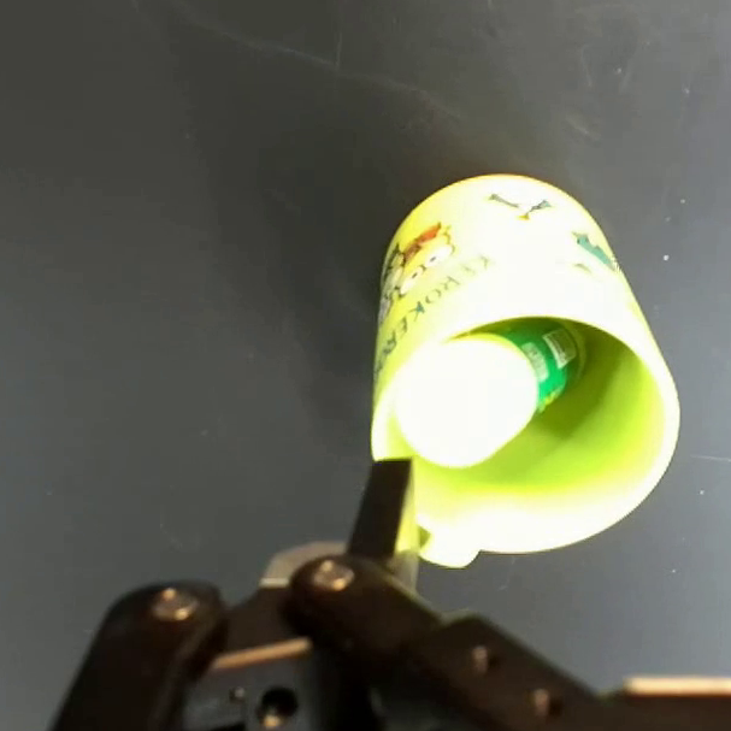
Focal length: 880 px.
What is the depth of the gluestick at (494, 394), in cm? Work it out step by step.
Physical span ≈ 3.0 cm
Endpoints: (474, 331), (510, 441)
Apparent span = √((510 - 474)² + (441 - 331)²) = 116 px
Depth = focal length · physical span / apparent span = 880 · 3.0 / 116 = 22.8 cm
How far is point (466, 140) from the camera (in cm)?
29.4
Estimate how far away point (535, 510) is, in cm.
27.0
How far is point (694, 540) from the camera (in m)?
0.409
